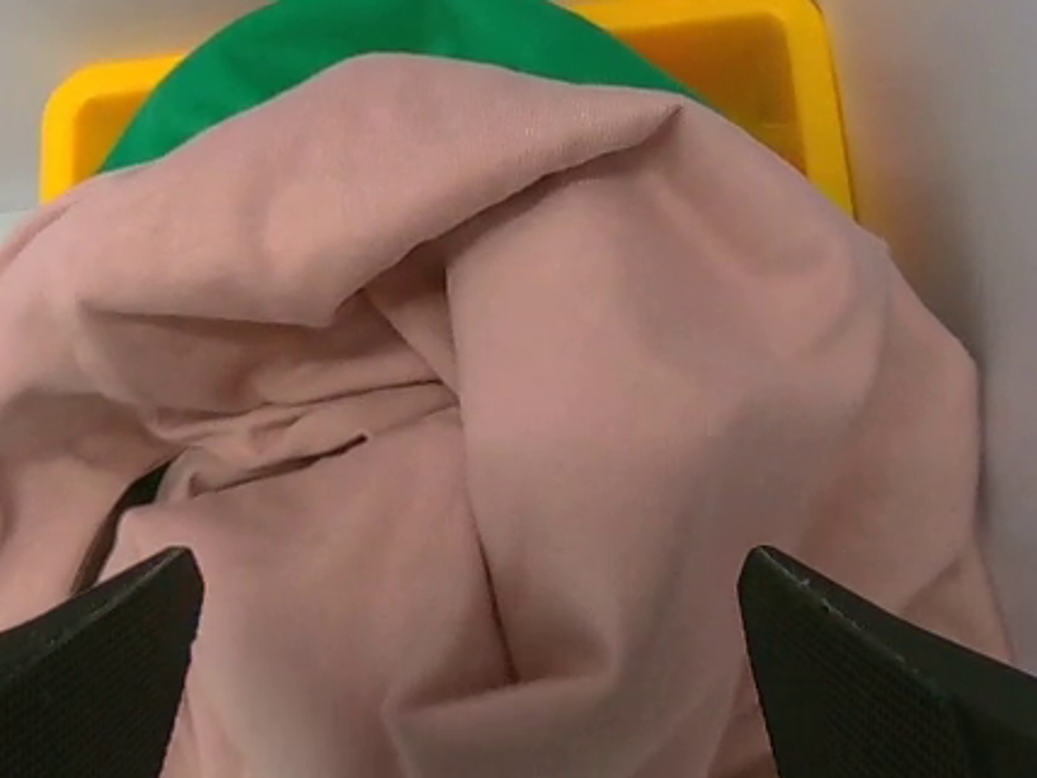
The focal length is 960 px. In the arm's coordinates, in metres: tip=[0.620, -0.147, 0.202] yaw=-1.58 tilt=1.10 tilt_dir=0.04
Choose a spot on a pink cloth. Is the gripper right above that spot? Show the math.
Pink cloth: pixel (483, 350)
Spot straight below the gripper: (485, 586)
Error right in the picture ≈ 0.001 m
Error up in the picture ≈ 0.045 m
Picture right, in the arm's axes = (cos(yaw), sin(yaw)) = (cos(-1.58), sin(-1.58)) = (-0.009, -1.000)
Picture up, in the arm's axes = (-sin(yaw), cos(yaw)) = (1.000, -0.009)
Move = error right * picture right + error up * picture up = 0.001 * (-0.009, -1.000) + 0.045 * (1.000, -0.009) = (0.045, -0.001) m
Target = tip + move = (0.620, -0.147) + (0.045, -0.001) = (0.665, -0.148) m
Distance to move = sqrt(0.045^2 + (-0.001)^2) = 0.045 m
Lined up (within 0.02 m)? 0.045 >= 0.02, so no
